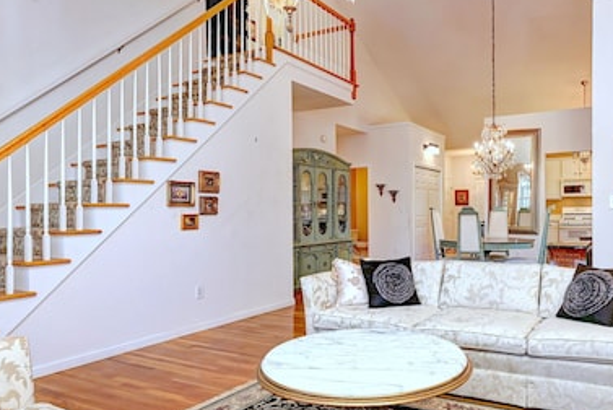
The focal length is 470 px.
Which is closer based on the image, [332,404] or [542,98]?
[332,404]

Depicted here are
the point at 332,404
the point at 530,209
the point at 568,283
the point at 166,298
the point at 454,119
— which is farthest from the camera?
the point at 454,119

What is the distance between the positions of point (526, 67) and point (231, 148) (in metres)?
5.34

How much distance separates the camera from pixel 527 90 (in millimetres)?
7946

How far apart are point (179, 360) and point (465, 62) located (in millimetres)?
6638

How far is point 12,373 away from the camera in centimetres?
192

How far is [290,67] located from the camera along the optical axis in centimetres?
575

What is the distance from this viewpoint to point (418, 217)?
8235mm

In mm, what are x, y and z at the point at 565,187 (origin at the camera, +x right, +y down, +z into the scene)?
(4658, -311, 7852)

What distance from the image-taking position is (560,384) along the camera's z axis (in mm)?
2390

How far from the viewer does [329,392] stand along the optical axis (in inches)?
71.9

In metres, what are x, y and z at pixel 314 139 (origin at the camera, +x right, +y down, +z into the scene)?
(0.18, -1.05, 7.63)

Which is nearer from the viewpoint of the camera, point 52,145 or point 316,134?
point 52,145

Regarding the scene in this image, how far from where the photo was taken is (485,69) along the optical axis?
786 cm

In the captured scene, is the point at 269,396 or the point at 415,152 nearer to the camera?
the point at 269,396

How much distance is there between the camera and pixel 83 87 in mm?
4971

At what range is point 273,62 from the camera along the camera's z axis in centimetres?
550

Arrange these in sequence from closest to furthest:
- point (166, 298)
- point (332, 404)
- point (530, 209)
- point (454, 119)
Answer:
point (332, 404)
point (166, 298)
point (530, 209)
point (454, 119)

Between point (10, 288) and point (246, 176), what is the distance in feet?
7.59

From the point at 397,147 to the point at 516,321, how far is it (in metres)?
5.64

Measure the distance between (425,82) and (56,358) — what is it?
730 centimetres

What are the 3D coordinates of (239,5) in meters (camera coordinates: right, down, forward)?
(-0.77, -2.46, 6.11)

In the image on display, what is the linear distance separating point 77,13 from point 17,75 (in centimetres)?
86
